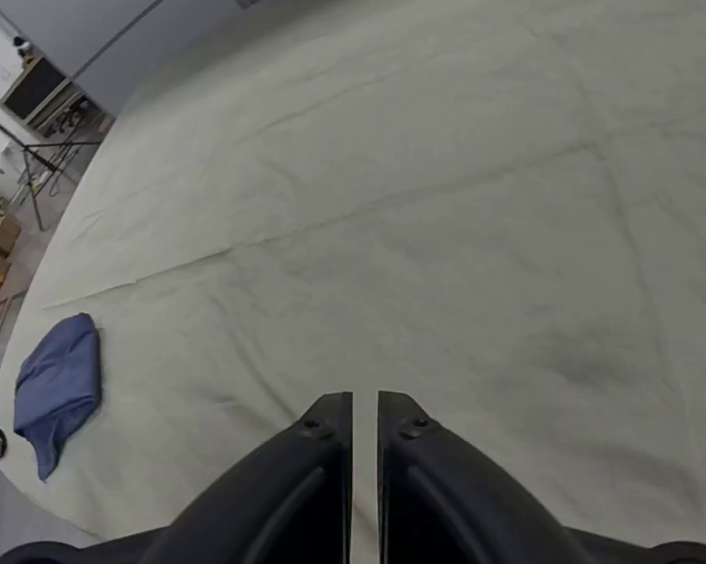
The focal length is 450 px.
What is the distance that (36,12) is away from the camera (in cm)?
131.0

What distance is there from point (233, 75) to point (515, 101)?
58.2 cm

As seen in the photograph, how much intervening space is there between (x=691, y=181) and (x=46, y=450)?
819mm

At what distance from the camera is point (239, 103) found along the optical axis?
67.9 centimetres

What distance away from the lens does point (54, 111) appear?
10.661 ft

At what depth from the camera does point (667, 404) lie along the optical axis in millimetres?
223

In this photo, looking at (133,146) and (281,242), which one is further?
(133,146)

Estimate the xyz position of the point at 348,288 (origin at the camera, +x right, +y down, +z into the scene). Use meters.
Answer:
(-0.004, 0.006, 0.394)

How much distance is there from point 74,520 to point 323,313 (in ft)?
1.45

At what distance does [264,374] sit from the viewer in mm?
401

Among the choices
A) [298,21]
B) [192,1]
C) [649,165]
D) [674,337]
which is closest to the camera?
[674,337]

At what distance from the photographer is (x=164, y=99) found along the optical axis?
0.93 meters

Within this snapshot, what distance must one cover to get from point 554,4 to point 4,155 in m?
6.07

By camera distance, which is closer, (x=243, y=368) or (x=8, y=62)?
(x=243, y=368)

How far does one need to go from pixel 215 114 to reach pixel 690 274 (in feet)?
2.37

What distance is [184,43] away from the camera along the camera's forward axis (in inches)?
58.30

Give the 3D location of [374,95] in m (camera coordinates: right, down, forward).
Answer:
(0.026, -0.221, 0.499)

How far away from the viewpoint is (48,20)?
1352mm

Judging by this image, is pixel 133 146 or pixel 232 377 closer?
pixel 232 377

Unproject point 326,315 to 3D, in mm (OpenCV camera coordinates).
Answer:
(-23, 30, 394)

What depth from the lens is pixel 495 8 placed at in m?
0.46

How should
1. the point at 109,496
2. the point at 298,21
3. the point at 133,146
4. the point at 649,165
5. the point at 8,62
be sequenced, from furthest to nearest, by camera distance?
the point at 8,62 → the point at 133,146 → the point at 298,21 → the point at 109,496 → the point at 649,165

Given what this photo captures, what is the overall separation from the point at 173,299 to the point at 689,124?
0.57 m
